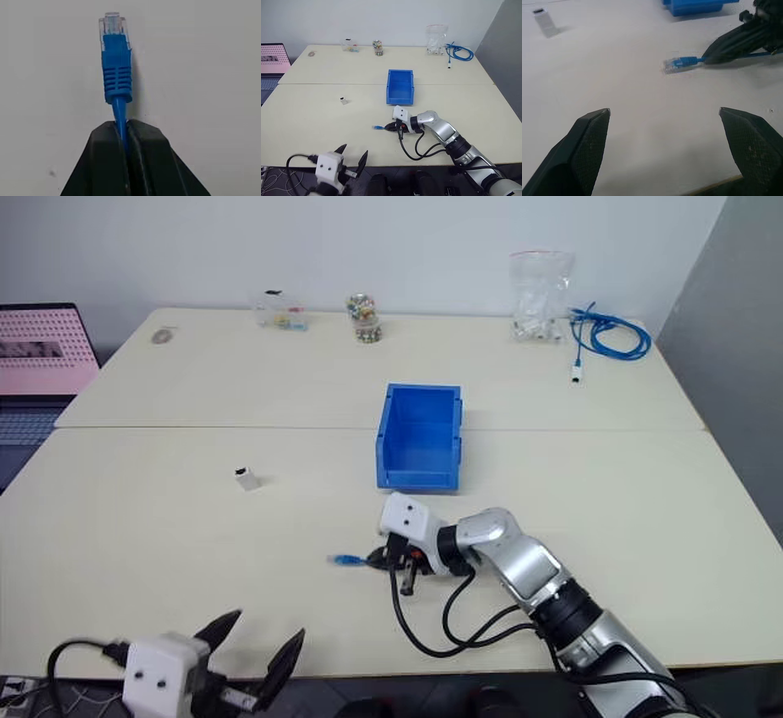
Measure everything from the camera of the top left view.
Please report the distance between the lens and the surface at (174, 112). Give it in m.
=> 0.128
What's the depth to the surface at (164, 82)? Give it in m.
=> 0.136
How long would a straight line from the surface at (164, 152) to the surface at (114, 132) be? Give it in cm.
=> 1.7
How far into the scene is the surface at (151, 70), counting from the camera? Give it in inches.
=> 5.5
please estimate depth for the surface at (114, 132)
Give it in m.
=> 0.085
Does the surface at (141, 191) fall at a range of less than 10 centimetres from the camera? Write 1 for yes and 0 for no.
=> 1
